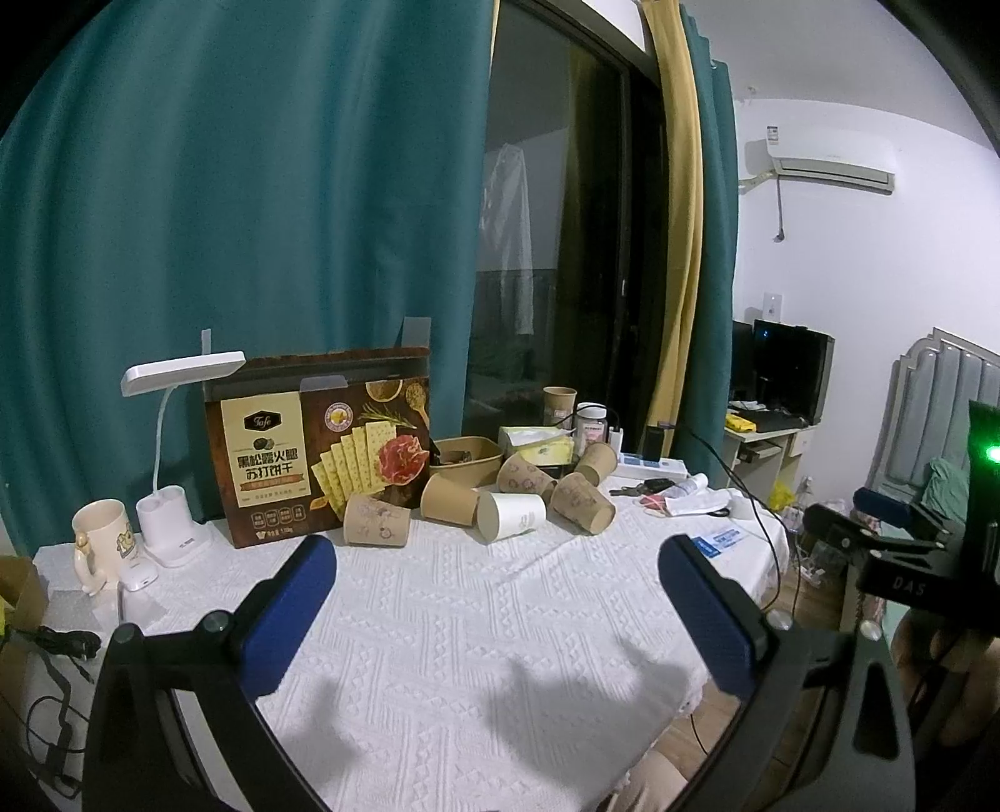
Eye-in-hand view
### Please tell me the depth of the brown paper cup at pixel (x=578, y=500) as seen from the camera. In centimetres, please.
I'd estimate 57.4 cm.

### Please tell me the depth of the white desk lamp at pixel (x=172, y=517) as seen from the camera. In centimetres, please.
I'd estimate 39.5 cm.

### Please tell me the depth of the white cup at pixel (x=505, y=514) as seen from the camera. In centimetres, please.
I'd estimate 52.4 cm.

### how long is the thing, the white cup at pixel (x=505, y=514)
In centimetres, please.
Approximately 10.3 cm.

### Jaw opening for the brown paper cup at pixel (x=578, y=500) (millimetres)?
I'd estimate 62 mm.

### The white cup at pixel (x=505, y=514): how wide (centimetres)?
Best guess: 6.1 cm.

